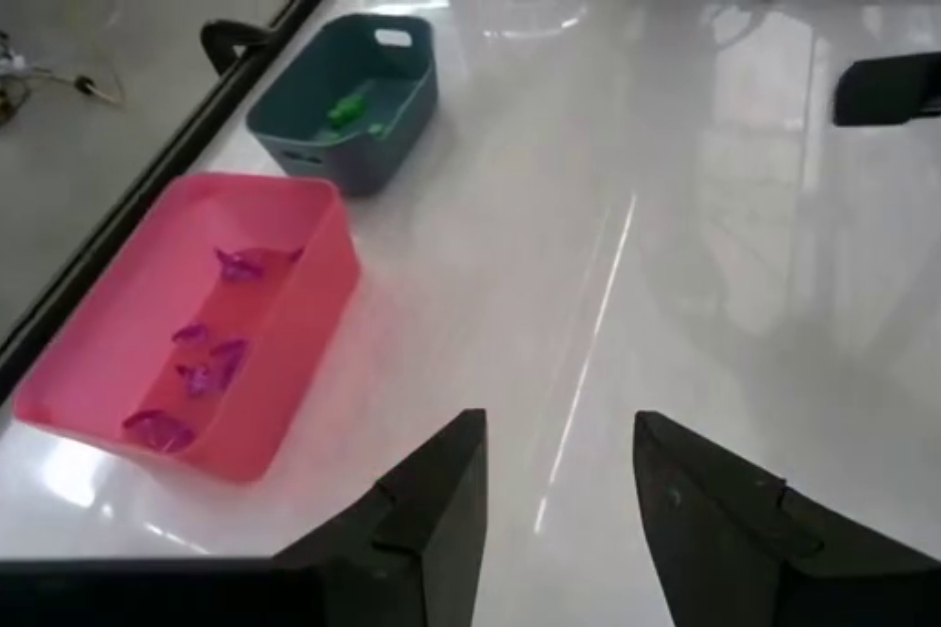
- Which one is closer to the lens, the teal bin near (398, 126) or the pink bin near (93, 372), in this image?
- the pink bin
- Test: the pink bin near (93, 372) width greater than 25 centimetres?
- no
